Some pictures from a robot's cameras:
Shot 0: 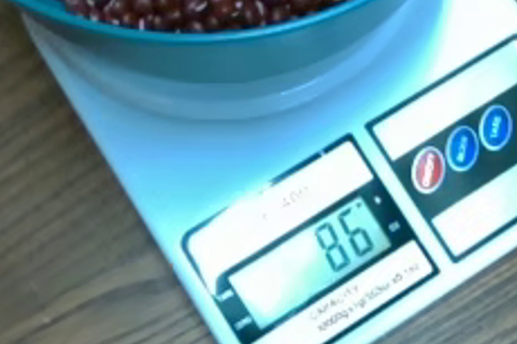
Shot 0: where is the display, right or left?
right

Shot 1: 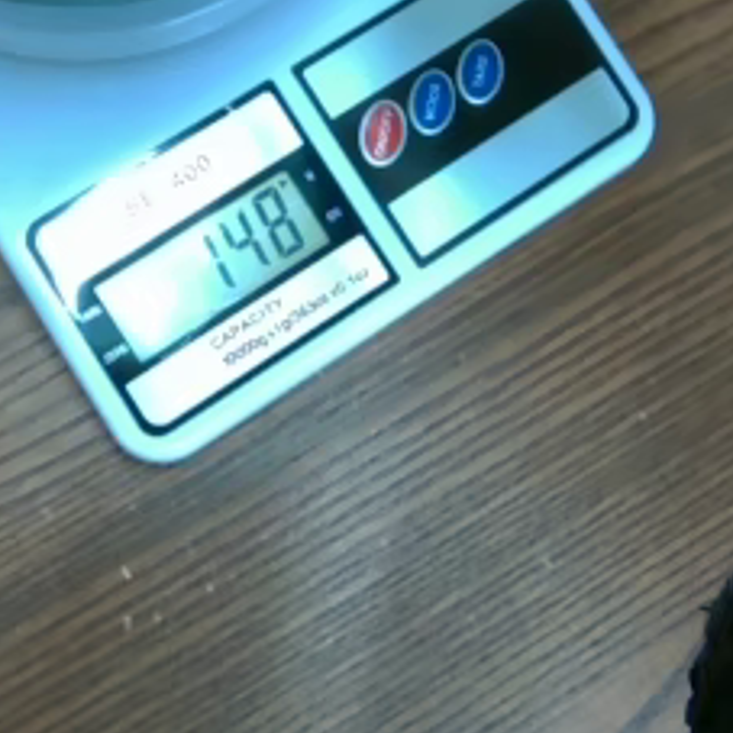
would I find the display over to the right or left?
left

